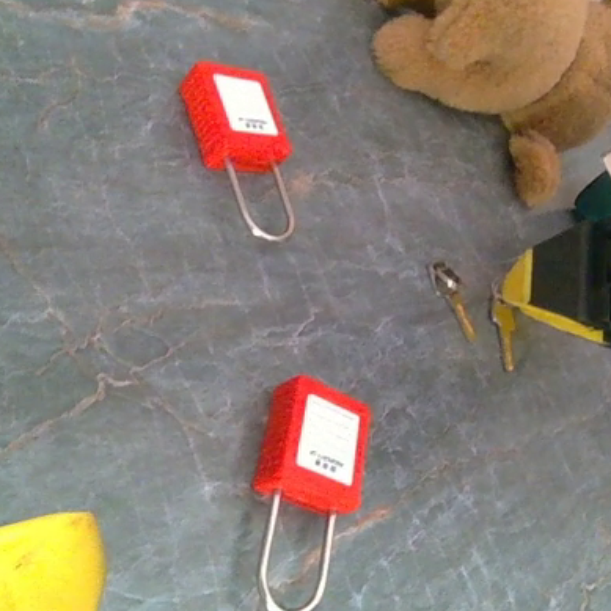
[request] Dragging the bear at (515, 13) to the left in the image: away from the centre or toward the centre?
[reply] toward the centre
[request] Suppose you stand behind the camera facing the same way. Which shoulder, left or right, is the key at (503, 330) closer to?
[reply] right
